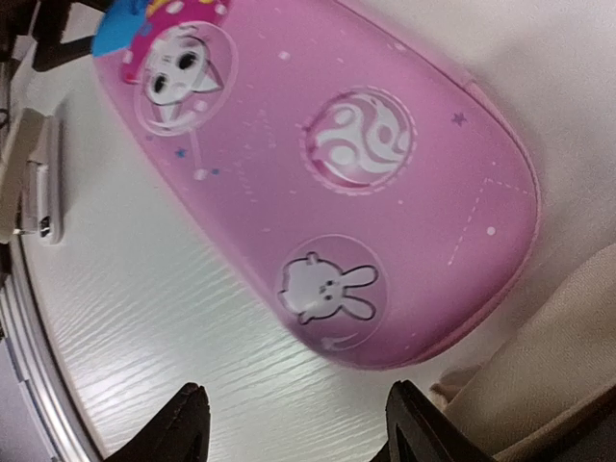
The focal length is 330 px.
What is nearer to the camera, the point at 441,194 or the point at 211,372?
the point at 441,194

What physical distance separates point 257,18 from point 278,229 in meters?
0.079

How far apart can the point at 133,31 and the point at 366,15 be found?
0.107m

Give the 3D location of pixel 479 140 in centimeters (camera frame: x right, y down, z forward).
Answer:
(5.3, -2.7, 8.7)

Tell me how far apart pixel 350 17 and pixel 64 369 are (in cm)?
30.2

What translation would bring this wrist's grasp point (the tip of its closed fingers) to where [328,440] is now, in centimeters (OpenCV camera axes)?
(1.0, 4.3, 3.6)

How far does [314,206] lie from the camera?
0.100m

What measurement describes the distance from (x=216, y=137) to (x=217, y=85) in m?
0.020

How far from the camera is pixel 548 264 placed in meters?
0.100

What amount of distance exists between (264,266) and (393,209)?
1.72 inches

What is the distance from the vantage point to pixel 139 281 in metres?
0.170

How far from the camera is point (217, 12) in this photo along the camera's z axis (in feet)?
0.353

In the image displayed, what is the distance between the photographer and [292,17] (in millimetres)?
102

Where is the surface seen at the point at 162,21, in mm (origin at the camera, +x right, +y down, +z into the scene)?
(-59, -90, 114)

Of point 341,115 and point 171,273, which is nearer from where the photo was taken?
point 341,115

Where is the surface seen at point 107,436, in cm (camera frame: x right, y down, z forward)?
(-14.8, 15.6, 18.9)

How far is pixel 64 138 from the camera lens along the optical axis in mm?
208

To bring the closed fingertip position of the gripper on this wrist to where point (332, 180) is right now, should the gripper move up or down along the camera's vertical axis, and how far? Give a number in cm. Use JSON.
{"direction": "up", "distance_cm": 6.7}

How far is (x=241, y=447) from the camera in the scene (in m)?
0.146

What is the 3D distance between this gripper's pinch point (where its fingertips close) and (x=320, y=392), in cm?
4.2

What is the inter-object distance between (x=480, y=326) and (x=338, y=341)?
0.192 feet

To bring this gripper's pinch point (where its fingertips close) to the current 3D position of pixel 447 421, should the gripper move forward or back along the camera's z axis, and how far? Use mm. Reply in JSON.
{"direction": "back", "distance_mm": 27}

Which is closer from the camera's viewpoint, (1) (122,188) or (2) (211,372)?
(2) (211,372)

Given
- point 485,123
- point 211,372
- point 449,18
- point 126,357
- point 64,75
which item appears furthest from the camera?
point 64,75

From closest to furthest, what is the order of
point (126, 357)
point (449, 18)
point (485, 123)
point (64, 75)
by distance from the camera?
1. point (485, 123)
2. point (449, 18)
3. point (126, 357)
4. point (64, 75)

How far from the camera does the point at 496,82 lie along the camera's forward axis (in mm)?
108

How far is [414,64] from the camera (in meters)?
0.093
